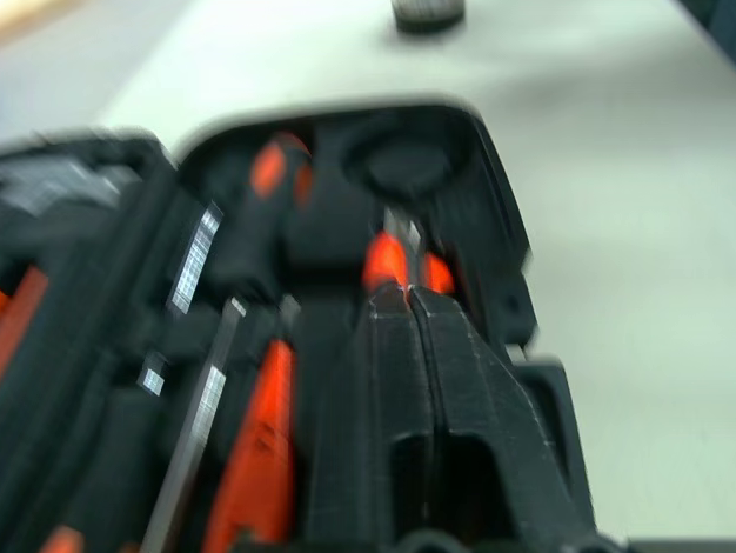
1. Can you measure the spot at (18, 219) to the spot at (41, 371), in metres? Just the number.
0.097
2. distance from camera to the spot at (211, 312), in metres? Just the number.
0.152
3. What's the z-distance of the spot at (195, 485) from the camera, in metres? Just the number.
0.121
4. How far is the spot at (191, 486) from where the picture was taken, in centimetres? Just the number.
11.9
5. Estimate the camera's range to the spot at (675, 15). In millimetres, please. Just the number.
278
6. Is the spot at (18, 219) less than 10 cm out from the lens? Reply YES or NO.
NO
